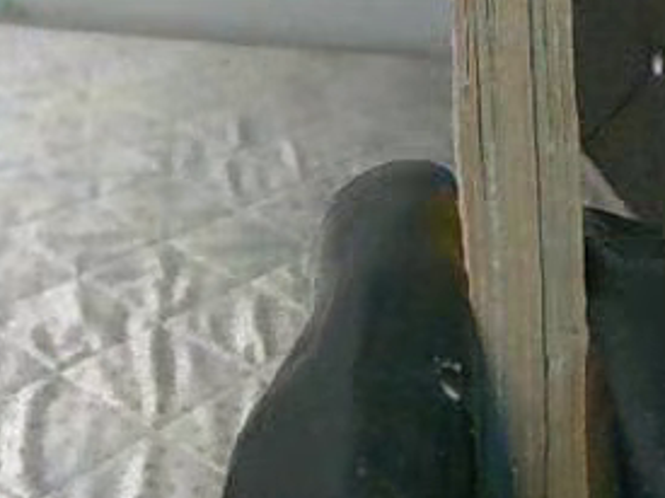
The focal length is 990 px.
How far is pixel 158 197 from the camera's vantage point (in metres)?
0.979

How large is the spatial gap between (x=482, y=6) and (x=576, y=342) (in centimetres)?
2.6

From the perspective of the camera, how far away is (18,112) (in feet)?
3.617

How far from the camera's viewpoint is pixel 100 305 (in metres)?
0.817

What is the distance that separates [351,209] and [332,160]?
101.1 centimetres

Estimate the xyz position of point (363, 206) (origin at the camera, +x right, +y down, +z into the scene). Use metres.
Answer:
(0.003, -0.004, 0.085)

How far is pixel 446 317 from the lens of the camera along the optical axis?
0.069m

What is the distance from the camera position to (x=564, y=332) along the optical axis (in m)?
0.067

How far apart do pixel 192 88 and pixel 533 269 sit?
1177 mm

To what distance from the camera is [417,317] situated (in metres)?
0.068

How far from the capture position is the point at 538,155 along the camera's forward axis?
0.226 ft

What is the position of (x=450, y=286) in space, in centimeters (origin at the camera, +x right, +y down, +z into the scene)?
(0.9, 0.3, 7.1)

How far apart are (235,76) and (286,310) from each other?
51.6cm

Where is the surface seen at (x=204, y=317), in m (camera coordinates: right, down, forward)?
(-0.102, 0.054, 0.820)

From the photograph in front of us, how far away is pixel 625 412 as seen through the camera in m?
0.061

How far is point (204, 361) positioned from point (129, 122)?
428 millimetres

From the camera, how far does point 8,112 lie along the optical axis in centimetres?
110.0
